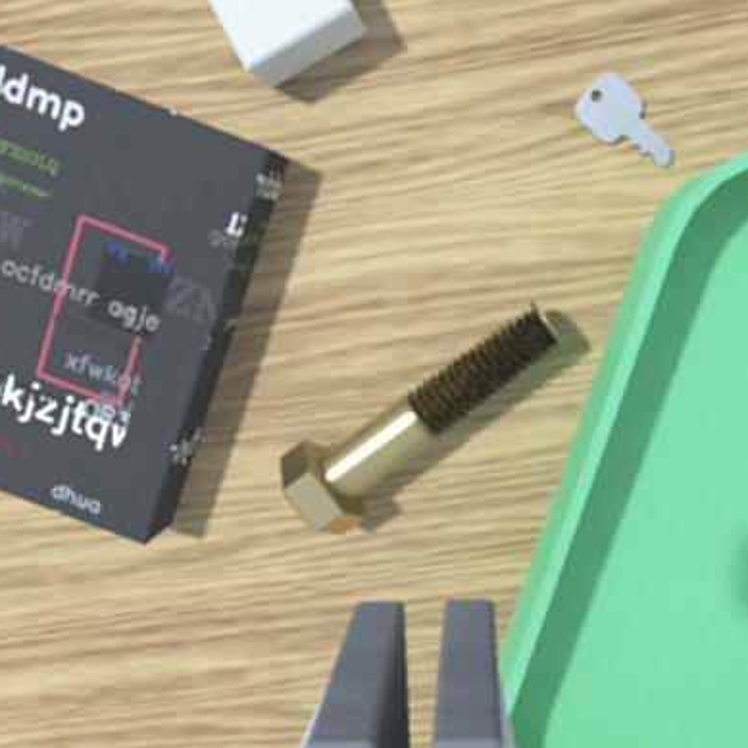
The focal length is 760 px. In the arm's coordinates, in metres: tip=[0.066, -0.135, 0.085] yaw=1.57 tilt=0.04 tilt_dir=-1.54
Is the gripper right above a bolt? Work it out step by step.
Bolt: pixel (406, 425)
Where the gripper would land: (475, 420)
Offset right in the image: about -0.022 m
Offset up in the image: about 0.004 m
Image right, in the arm's axes = (cos(yaw), sin(yaw)) = (cos(1.57), sin(1.57)) = (0.001, 1.000)
Image up, in the arm's axes = (-sin(yaw), cos(yaw)) = (-1.000, 0.001)
Move = offset right * image right + offset up * image up = -0.022 * (0.001, 1.000) + 0.004 * (-1.000, 0.001) = (-0.004, -0.022) m
Goal = tip + move = (0.066, -0.135) + (-0.004, -0.022) = (0.062, -0.157) m
Length of the move = sqrt((-0.004)^2 + (-0.022)^2) = 0.022 m
Lined up (within 0.02 m)? 0.022 >= 0.02, so no
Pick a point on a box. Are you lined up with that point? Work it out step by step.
Box: pixel (41, 270)
Where the gripper would land: (475, 420)
Offset right in the image: about -0.143 m
Offset up in the image: about 0.059 m
Image right, in the arm's axes = (cos(yaw), sin(yaw)) = (cos(1.57), sin(1.57)) = (0.001, 1.000)
Image up, in the arm's axes = (-sin(yaw), cos(yaw)) = (-1.000, 0.001)
Move = offset right * image right + offset up * image up = -0.143 * (0.001, 1.000) + 0.059 * (-1.000, 0.001) = (-0.059, -0.143) m
Goal = tip + move = (0.066, -0.135) + (-0.059, -0.143) = (0.007, -0.278) m
Length of the move = sqrt((-0.059)^2 + (-0.143)^2) = 0.155 m
Lined up (within 0.02 m)? 0.155 >= 0.02, so no
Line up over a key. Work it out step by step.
Key: pixel (620, 118)
Where the gripper would land: (475, 420)
Offset right in the image: about 0.052 m
Offset up in the image: about 0.104 m
Image right, in the arm's axes = (cos(yaw), sin(yaw)) = (cos(1.57), sin(1.57)) = (0.001, 1.000)
Image up, in the arm's axes = (-sin(yaw), cos(yaw)) = (-1.000, 0.001)
Move = offset right * image right + offset up * image up = 0.052 * (0.001, 1.000) + 0.104 * (-1.000, 0.001) = (-0.104, 0.052) m
Goal = tip + move = (0.066, -0.135) + (-0.104, 0.052) = (-0.038, -0.083) m
Length of the move = sqrt((-0.104)^2 + 0.052^2) = 0.116 m
Lined up before moving (within 0.02 m)? 0.116 >= 0.02, so no
